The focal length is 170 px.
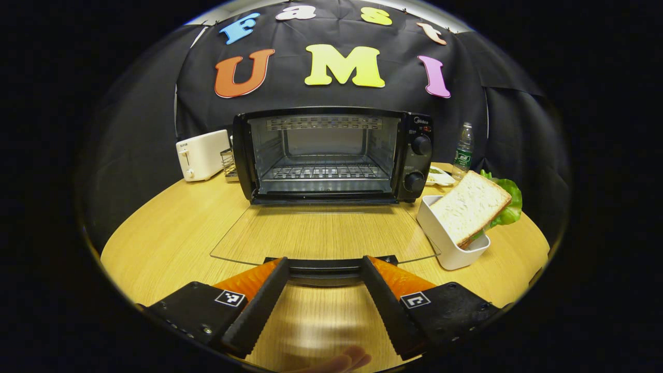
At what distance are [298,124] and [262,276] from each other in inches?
8.84

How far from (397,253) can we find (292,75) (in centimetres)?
73.2

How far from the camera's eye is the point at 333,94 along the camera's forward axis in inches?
21.49

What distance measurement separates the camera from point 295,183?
0.976 feet

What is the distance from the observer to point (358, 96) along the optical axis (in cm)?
54.9

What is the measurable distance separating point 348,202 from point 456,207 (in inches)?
7.10

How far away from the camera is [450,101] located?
52.5 centimetres

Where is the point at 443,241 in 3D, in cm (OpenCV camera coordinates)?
(14.3, 7.4, 16.2)

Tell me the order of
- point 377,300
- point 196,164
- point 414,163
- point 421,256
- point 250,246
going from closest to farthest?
point 377,300
point 421,256
point 250,246
point 414,163
point 196,164

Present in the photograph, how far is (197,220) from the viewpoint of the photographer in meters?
0.240

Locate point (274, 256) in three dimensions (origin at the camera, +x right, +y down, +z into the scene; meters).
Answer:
(-0.069, 0.097, 0.188)

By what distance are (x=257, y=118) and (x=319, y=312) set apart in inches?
11.46

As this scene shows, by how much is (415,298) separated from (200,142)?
56.4 centimetres

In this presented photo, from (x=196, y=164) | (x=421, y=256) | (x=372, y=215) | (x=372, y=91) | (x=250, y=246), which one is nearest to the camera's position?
(x=421, y=256)

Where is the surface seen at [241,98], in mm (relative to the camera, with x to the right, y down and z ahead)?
(-369, -441, 526)

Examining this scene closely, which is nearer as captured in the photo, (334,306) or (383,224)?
(334,306)

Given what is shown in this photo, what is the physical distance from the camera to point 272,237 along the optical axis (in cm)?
22.3

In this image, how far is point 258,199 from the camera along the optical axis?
11.08 inches

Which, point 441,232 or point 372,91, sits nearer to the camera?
point 441,232

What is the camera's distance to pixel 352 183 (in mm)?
295

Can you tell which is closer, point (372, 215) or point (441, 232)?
point (441, 232)

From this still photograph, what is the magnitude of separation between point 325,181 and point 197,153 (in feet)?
1.309

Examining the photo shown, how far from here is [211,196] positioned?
0.331m
